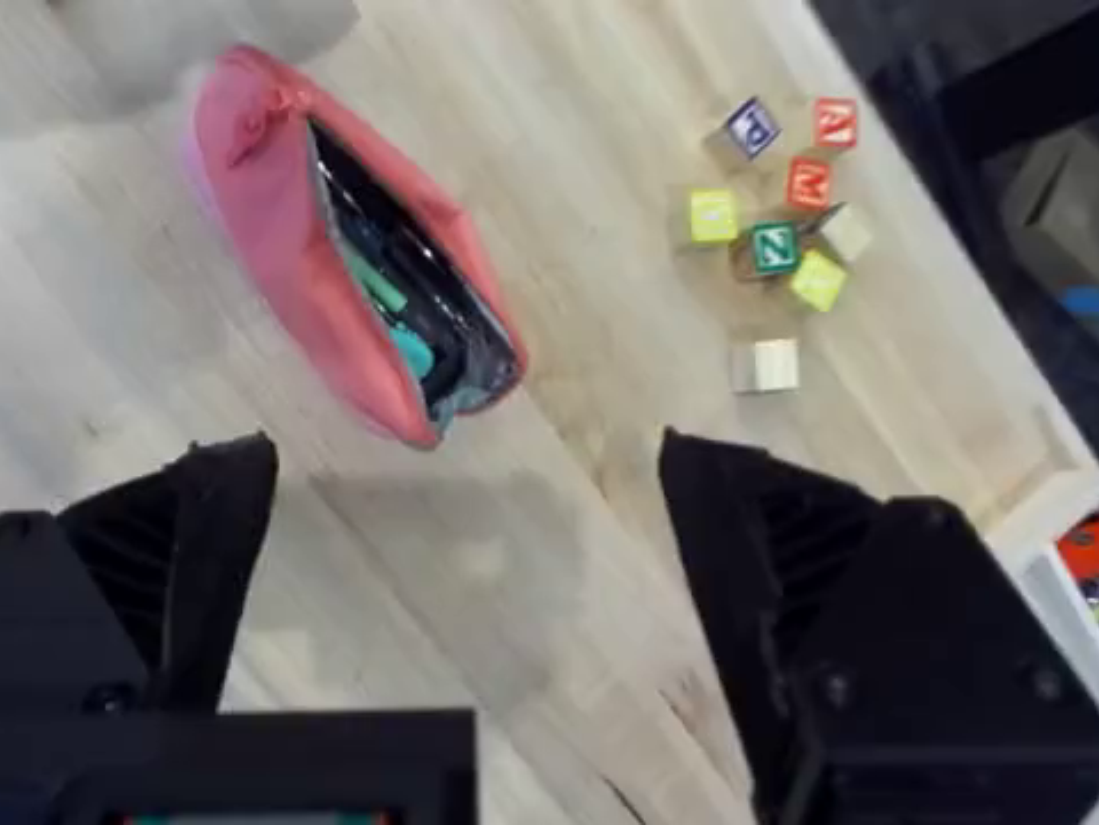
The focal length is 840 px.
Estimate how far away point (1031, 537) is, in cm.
55.3
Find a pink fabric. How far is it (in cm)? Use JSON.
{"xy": [257, 106], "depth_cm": 39.2}
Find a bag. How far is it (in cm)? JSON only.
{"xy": [340, 262], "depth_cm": 41.0}
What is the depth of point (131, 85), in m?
0.466
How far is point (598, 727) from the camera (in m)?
0.517
